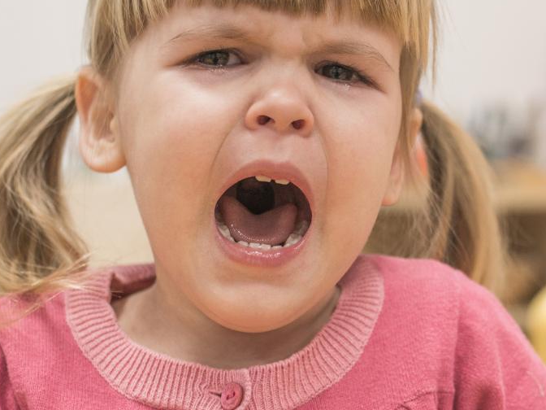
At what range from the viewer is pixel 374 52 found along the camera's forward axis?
68 centimetres

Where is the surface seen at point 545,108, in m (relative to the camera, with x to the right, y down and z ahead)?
(0.73, -0.26, 3.16)

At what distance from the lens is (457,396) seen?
2.33ft

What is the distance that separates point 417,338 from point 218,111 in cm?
18

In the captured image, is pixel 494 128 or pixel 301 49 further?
pixel 494 128

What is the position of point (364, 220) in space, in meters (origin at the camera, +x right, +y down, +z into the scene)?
(0.05, 0.01, 0.68)

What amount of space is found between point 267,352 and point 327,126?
0.16 m

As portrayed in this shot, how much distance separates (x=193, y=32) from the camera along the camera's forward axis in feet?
2.17

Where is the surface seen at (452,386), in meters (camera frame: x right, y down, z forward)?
(0.11, 0.11, 0.71)

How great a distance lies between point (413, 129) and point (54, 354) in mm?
267

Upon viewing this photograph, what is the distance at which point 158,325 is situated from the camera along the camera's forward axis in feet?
2.45

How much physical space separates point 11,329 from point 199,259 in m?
0.13

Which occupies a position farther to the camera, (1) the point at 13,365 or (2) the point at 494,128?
(2) the point at 494,128

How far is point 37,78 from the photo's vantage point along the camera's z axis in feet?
9.31

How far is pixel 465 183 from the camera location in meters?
0.84

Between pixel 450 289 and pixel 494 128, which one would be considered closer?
pixel 450 289

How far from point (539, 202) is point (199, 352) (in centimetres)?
215

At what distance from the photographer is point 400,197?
79 centimetres

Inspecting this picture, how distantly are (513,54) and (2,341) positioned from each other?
2.59 metres

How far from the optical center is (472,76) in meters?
3.09

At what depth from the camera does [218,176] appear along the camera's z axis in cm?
65
